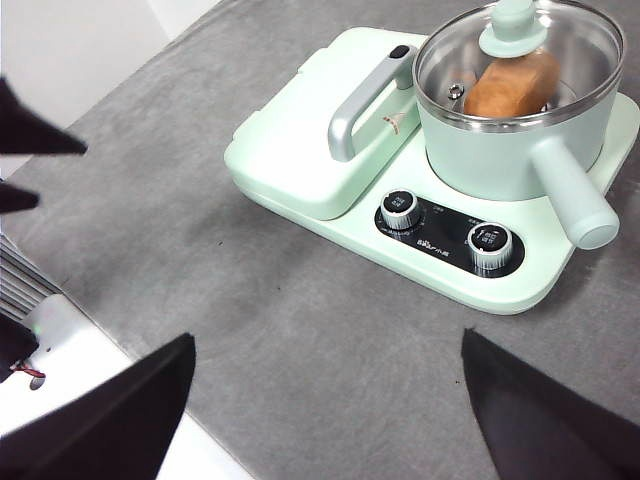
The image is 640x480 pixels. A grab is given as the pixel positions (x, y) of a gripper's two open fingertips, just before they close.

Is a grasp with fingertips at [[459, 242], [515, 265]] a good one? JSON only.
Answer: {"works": true}

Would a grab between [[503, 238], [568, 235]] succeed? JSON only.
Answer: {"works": false, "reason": "finger_hits_object"}

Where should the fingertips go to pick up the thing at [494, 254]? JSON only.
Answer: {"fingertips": [[459, 248], [520, 242]]}

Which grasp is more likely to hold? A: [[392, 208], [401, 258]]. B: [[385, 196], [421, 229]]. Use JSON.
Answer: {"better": "B", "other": "finger_hits_object"}

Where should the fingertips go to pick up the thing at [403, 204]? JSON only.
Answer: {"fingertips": [[379, 202], [426, 224]]}

